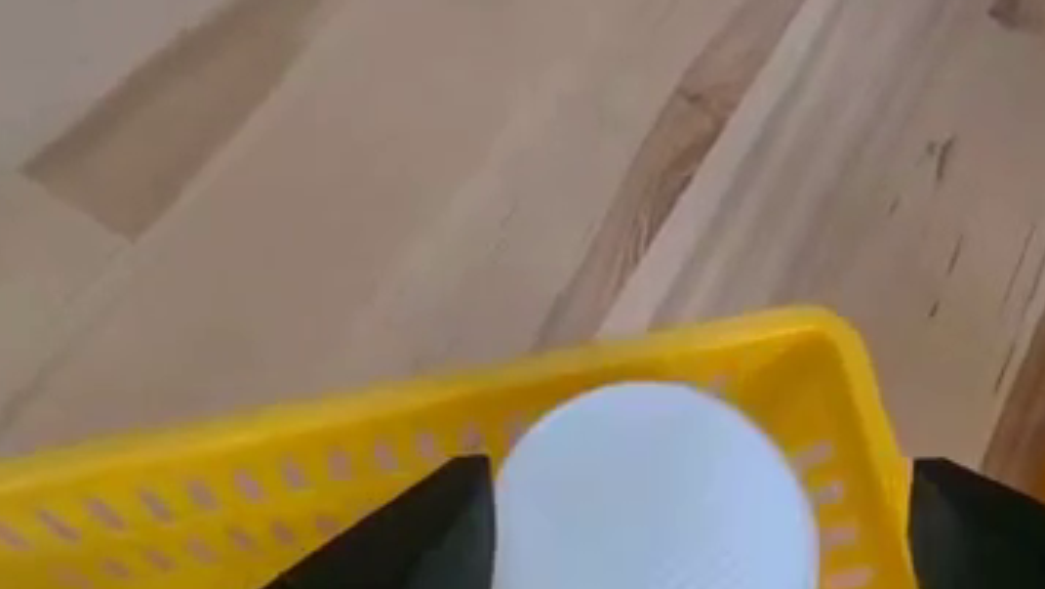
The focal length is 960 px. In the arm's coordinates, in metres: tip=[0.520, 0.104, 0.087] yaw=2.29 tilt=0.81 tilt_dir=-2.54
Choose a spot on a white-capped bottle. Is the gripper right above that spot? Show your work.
White-capped bottle: pixel (654, 546)
Where the gripper would land: (690, 532)
Error right in the picture: about -0.006 m
Error up in the picture: about -0.002 m
Picture right, in the arm's axes = (cos(yaw), sin(yaw)) = (cos(2.29), sin(2.29)) = (-0.659, 0.752)
Picture up, in the arm's axes = (-sin(yaw), cos(yaw)) = (-0.752, -0.659)
Move = error right * picture right + error up * picture up = -0.006 * (-0.659, 0.752) + (-0.002) * (-0.752, -0.659) = (0.005, -0.003) m
Goal = tip + move = (0.520, 0.104) + (0.005, -0.003) = (0.525, 0.101) m
Distance to move = sqrt(0.005^2 + (-0.003)^2) = 0.006 m
Lined up (within 0.02 m)? 0.006 < 0.02, so yes
